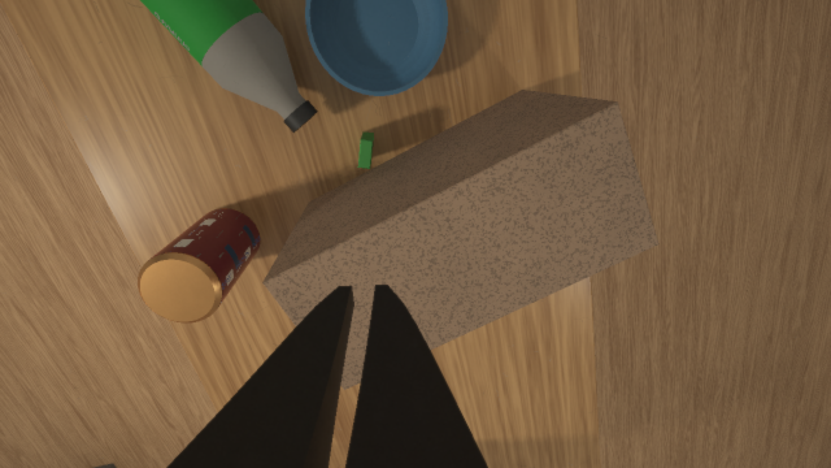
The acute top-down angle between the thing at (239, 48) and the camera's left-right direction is 52°.
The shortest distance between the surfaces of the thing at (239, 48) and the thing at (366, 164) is 1.8 in.
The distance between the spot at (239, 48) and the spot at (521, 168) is 9.4 in.
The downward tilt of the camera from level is 68°.
